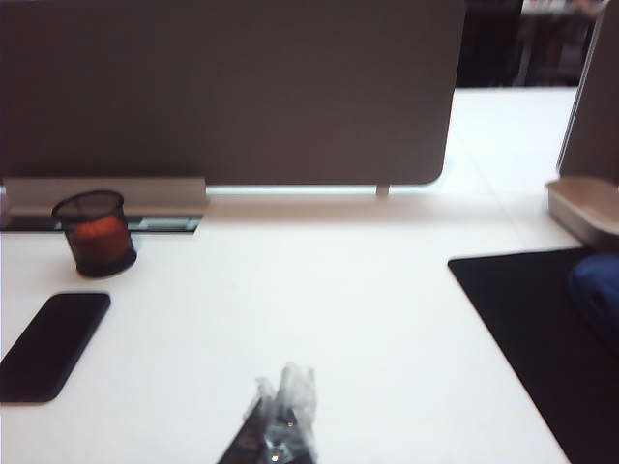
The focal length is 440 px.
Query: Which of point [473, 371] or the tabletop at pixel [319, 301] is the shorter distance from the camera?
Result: point [473, 371]
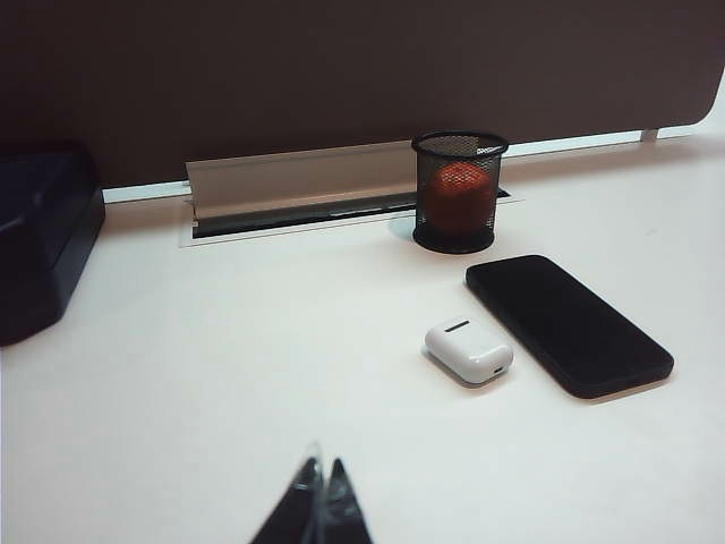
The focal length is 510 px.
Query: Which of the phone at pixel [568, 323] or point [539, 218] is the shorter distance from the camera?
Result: the phone at pixel [568, 323]
